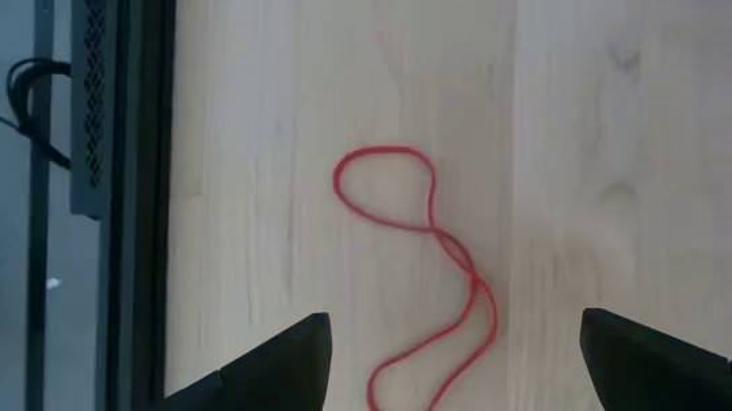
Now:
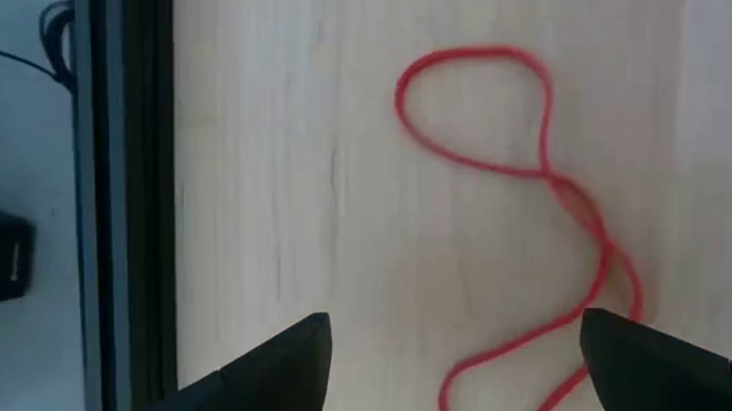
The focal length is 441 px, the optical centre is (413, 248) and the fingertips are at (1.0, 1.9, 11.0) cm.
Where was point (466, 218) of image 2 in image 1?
[381, 260]
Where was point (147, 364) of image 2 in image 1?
[142, 372]
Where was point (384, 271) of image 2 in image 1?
[326, 297]
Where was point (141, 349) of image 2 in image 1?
[139, 359]
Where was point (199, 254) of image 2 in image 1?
[187, 287]
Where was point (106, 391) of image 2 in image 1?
[110, 393]
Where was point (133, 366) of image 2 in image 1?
[132, 373]
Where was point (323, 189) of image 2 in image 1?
[282, 239]
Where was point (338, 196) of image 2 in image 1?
[293, 244]
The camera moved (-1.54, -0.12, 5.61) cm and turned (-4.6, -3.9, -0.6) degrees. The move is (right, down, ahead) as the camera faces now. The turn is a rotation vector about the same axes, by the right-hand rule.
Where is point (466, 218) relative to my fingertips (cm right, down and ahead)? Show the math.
Same point in image 1: (381, 260)
Lens distortion: small
Without the rotation = (381, 260) rotated by (4.6, 3.9, 0.6) degrees = (411, 224)
Shift in x = 411 - 466 = -55 px
Pixels from centre = 411 - 413 = -2 px
Depth = (focal length · move right - pixels from centre · move ahead) / shift = (441 · (-1.54) - (-2) · 5.61) / (-55) = (-679.14 - (-11.22)) / (-55) = -667.92 / (-55) = 12.1 cm
Right of the camera = (x - centre x) · depth / focal length = (466 - 413) · 12.1 / 441 = 1.5 cm
Down from the camera = (y - centre y) · depth / focal length = (218 - 248) · 12.1 / 441 = -0.8 cm
From the fingertips = (right, down, depth) - fingertips = (1.5, -0.8, 12.1) - (1.0, 1.9, 11.0) = (0.5, -2.7, 1.1) cm
Between the fingers? no
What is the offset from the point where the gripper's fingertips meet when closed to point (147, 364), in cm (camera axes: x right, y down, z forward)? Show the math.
Same point in image 1: (142, 372)
Lens distortion: small
Without the rotation = (142, 372) rotated by (4.6, 3.9, 0.6) degrees = (185, 328)
Shift in x = 185 - 147 = 38 px
Pixels from centre = 185 - 413 = -228 px
Depth = (focal length · move right - pixels from centre · move ahead) / shift = (441 · (-1.54) - (-228) · 5.61) / 38 = (-679.14 - (-1279.08)) / 38 = 599.94 / 38 = 15.8 cm
Right of the camera = (x - centre x) · depth / focal length = (147 - 413) · 15.8 / 441 = -9.5 cm
Down from the camera = (y - centre y) · depth / focal length = (364 - 248) · 15.8 / 441 = 4.2 cm
From the fingertips = (right, down, depth) - fingertips = (-9.5, 4.2, 15.8) - (1.0, 1.9, 11.0) = (-10.5, 2.3, 4.8) cm
Between the fingers? no
